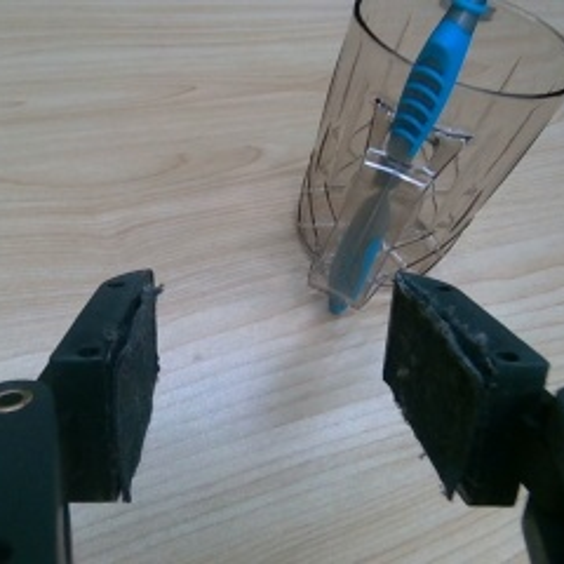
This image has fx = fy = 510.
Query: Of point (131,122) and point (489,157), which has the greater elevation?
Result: point (489,157)
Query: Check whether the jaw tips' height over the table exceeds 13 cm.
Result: no
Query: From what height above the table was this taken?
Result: 17.2 cm
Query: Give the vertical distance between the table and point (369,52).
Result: 9.6 cm
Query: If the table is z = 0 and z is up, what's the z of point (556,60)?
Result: 9.6 cm
